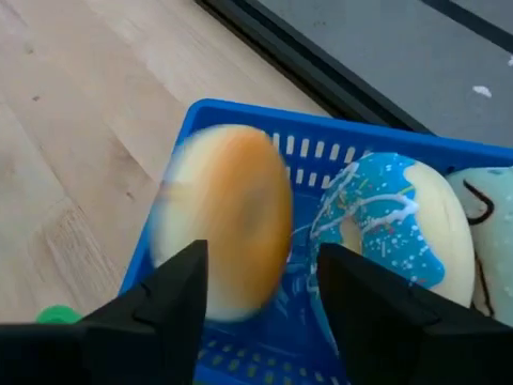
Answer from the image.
Measure the gap from the fingertips to the bun at (224,219). Answer in a sentence. Answer: The bun at (224,219) is located 2.1 cm from the end effector's fingertips.
